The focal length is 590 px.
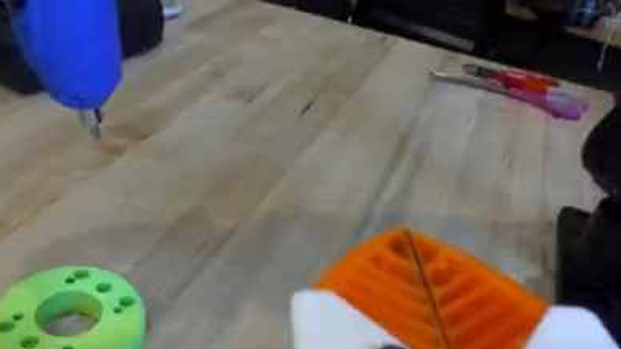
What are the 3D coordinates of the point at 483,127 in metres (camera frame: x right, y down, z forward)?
(0.203, -0.054, 0.717)

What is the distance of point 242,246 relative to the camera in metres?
0.447

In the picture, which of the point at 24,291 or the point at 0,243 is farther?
the point at 0,243

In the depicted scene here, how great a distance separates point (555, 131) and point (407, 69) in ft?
0.701

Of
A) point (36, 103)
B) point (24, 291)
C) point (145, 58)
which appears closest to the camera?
point (24, 291)

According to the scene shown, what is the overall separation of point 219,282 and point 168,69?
0.380 m

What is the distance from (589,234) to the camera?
456 millimetres

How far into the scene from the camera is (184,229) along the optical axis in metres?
0.453

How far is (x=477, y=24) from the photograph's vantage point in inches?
70.89

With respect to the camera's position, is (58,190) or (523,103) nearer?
(58,190)

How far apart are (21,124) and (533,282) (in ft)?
1.561

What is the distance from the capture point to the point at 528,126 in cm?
74.4

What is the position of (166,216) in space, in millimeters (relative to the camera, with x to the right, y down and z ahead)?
(-116, 34, 464)

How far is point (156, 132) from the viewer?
1.889ft

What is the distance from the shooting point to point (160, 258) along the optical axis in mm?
419

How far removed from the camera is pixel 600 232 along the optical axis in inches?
17.37

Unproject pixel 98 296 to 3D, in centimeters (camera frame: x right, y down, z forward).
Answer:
(-13.1, 7.5, 34.8)

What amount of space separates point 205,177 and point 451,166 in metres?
0.258

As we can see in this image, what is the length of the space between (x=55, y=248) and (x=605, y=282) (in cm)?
40.2

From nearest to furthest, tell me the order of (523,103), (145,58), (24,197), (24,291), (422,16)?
(24,291) < (24,197) < (145,58) < (523,103) < (422,16)

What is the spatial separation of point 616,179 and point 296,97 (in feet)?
1.250

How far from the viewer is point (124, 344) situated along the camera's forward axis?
1.059 ft

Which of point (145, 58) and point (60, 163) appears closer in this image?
point (60, 163)
